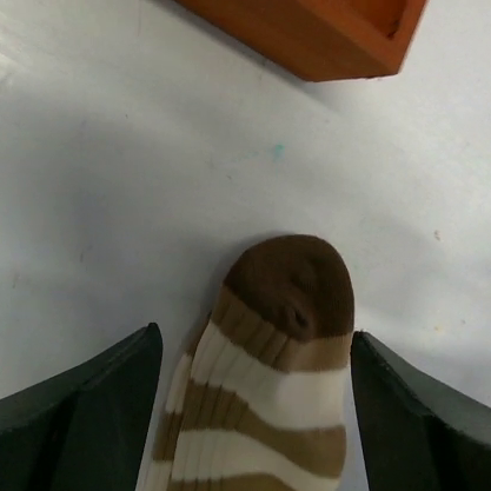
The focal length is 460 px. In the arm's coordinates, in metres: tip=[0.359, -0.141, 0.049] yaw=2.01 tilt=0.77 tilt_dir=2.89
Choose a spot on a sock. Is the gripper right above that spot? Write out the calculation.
Sock: pixel (250, 445)
Where the gripper would land: (222, 314)
Offset right in the picture ≈ 0.009 m
Offset up in the picture ≈ -0.058 m
Picture right, in the arm's axes = (cos(yaw), sin(yaw)) = (cos(2.01), sin(2.01)) = (-0.425, 0.905)
Picture up, in the arm's axes = (-sin(yaw), cos(yaw)) = (-0.905, -0.425)
Move = offset right × picture right + offset up × picture up = 0.009 × (-0.425, 0.905) + (-0.058) × (-0.905, -0.425) = (0.049, 0.033) m
New position = tip + move = (0.359, -0.141) + (0.049, 0.033) = (0.408, -0.108) m
Distance to move = √(0.049² + 0.033²) = 0.059 m
Lined up (within 0.02 m)? 0.059 ≥ 0.02, so no
